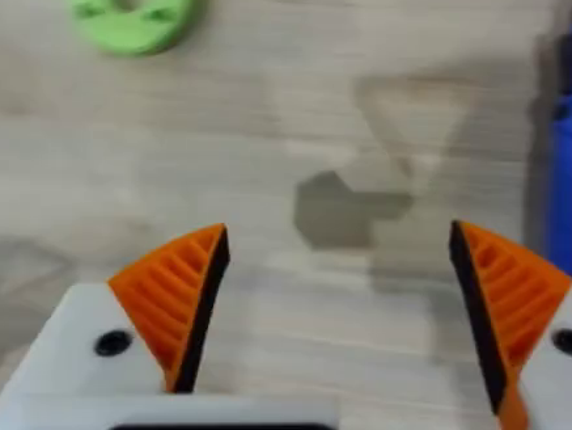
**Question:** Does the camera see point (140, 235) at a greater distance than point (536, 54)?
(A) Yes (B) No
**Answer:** A

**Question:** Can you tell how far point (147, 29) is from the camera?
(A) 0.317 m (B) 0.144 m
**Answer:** A

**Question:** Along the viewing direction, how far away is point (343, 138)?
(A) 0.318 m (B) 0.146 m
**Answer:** A

